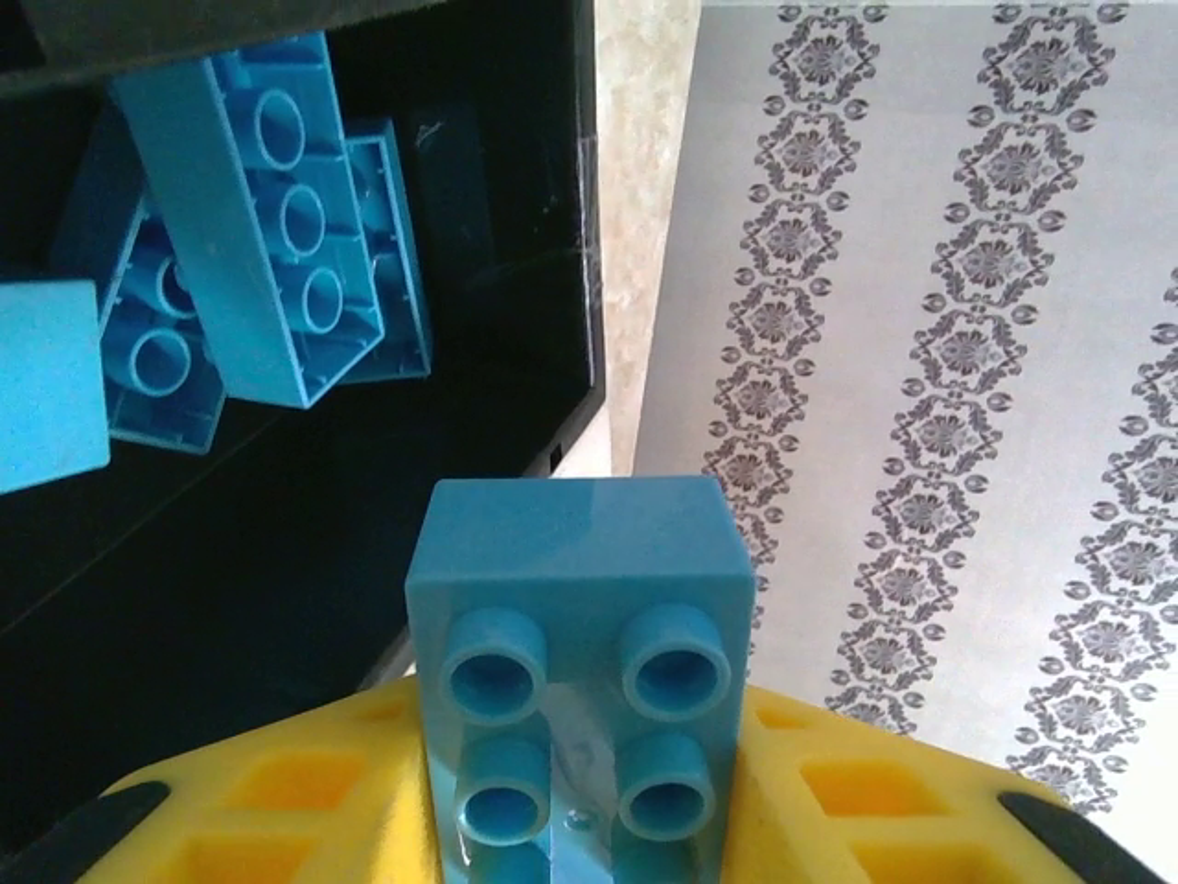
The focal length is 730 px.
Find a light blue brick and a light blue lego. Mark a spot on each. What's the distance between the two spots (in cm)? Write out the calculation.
Light blue brick: pixel (50, 372), depth ≈ 11.1 cm
Light blue lego: pixel (240, 129), depth ≈ 11.8 cm
Gap in the image plane ≈ 4.8 cm
Depth gap = 11.8 − 11.1 = 0.7 cm
Distance = √(gap in the image plane² + depth gap²) = √(4.8² + 0.7²) = 4.9 cm
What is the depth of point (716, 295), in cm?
55.2
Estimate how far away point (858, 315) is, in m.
0.52
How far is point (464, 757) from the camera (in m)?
0.07
